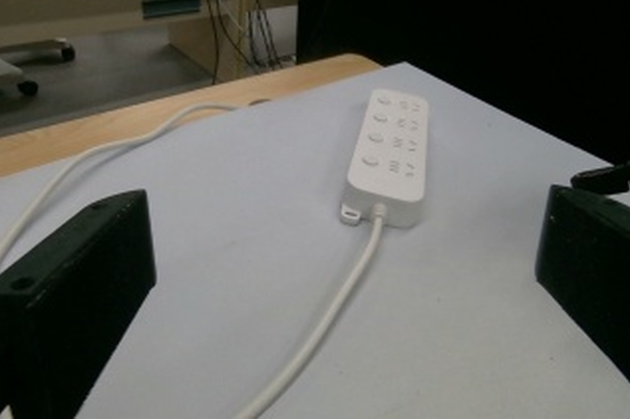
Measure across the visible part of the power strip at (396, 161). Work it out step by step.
Actual span ≈ 6.3 cm
Endpoints: (355, 154), (423, 167)
Apparent span = sqrt((423 - 355)^2 + (167 - 154)^2) = 69 px
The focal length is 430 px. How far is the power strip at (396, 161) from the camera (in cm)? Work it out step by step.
Distance from the camera = focal length * actual span / apparent span = 430 * 6.3 / 69 = 39.3 cm
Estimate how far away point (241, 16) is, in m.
1.604
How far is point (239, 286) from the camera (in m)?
0.307
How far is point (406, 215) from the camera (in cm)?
36.1
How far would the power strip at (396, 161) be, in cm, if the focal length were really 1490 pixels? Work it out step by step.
Distance from the camera = focal length * actual span / apparent span = 1490 * 6.3 / 69 = 136.0 cm
